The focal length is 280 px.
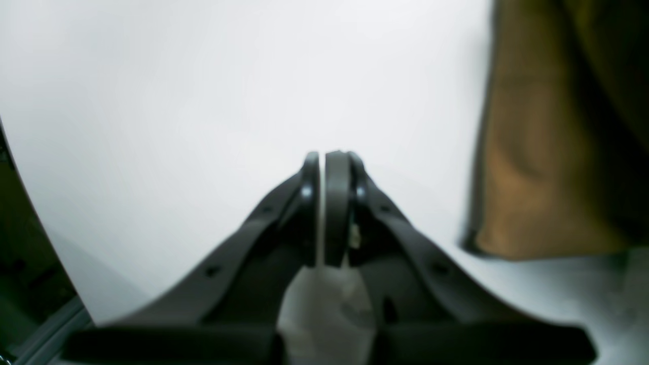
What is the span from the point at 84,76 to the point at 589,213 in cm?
24.6

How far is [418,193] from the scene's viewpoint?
0.13 m

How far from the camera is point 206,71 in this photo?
131 millimetres

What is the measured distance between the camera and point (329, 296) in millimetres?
173

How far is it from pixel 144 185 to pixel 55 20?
0.10 meters

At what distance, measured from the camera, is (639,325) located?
0.13 meters

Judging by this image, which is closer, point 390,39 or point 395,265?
point 395,265

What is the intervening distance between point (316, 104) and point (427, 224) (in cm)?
7.9

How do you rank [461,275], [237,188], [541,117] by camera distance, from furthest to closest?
[237,188] → [541,117] → [461,275]

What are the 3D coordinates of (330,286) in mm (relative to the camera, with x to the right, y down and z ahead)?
(0, 62, 169)

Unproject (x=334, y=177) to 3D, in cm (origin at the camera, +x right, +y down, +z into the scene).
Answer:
(0.2, -0.3, 9.6)

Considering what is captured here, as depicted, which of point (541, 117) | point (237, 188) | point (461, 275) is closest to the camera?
point (461, 275)

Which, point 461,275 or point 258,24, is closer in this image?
point 461,275

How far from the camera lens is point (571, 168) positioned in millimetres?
99

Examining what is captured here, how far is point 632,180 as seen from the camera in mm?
97

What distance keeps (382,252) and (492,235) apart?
56 millimetres

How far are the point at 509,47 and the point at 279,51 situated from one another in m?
0.09

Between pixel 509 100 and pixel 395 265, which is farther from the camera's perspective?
pixel 509 100

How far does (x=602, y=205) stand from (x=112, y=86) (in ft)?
0.76

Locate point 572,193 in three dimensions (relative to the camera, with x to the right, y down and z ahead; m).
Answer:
(0.088, 0.003, 0.099)

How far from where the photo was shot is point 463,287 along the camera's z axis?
0.196 ft

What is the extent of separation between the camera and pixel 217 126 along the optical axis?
0.464 feet

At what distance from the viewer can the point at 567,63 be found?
0.300ft
